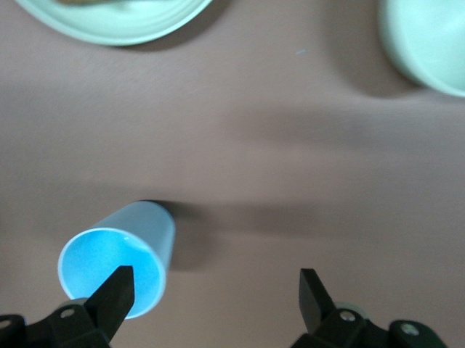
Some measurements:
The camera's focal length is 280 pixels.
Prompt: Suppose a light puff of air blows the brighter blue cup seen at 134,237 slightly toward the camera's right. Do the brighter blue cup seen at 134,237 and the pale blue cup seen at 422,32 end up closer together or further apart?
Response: Closer together

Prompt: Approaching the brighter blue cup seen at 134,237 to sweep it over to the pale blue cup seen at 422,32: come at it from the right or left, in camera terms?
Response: Left

